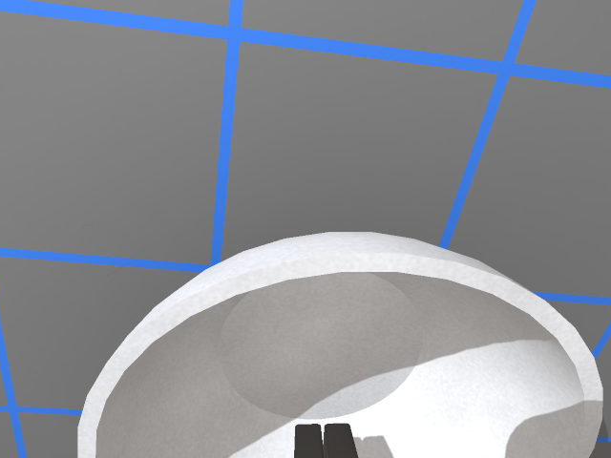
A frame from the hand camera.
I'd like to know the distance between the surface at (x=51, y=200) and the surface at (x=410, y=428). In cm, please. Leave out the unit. 9.7
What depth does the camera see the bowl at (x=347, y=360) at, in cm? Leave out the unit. 11.6
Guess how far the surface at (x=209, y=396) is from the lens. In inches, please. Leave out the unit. 4.5
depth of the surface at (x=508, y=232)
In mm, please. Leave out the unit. 107
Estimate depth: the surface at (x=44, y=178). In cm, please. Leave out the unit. 9.1
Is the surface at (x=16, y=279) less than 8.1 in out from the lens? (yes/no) Yes
